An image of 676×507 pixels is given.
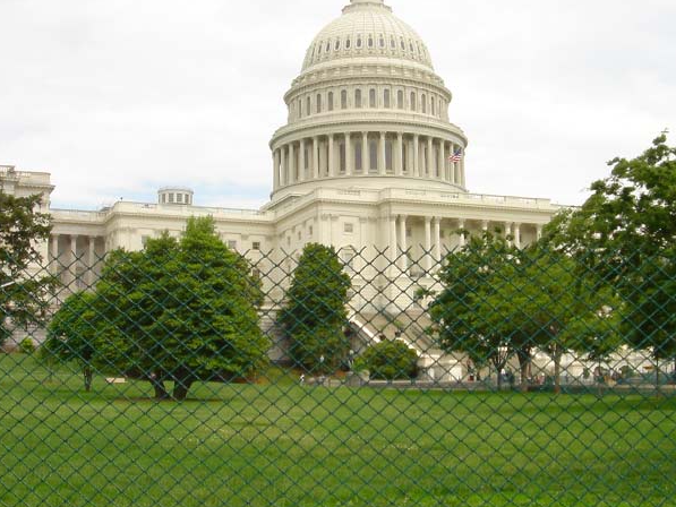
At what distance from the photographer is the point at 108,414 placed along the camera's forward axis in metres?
23.4

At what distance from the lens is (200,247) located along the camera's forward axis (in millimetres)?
46866

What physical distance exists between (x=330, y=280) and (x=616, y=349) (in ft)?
8.84

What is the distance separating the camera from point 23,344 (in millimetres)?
10647

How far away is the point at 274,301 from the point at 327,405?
49.9 ft

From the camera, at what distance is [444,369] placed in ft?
32.8

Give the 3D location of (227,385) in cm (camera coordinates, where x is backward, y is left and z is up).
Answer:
(-976, 96, -114)

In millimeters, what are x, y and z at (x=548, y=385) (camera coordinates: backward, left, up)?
(-15203, -2869, -1797)

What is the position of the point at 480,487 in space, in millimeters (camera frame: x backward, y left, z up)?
(-15309, -1950, -3194)

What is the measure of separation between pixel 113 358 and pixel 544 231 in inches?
1354

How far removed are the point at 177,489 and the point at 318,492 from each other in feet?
6.69

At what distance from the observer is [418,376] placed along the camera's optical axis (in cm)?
1001

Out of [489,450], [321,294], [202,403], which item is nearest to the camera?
[321,294]

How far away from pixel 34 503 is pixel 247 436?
8435 millimetres

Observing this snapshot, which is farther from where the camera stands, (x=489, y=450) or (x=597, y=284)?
(x=489, y=450)

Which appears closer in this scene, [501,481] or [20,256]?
[501,481]

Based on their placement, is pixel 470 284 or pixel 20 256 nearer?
pixel 470 284

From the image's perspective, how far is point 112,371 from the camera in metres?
14.7

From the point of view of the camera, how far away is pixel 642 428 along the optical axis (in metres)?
22.4

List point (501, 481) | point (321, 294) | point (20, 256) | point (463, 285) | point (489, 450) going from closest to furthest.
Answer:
point (463, 285), point (321, 294), point (501, 481), point (489, 450), point (20, 256)

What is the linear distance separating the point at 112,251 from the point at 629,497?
6885mm

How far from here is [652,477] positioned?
16014 mm

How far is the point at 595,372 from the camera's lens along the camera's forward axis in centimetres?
1135
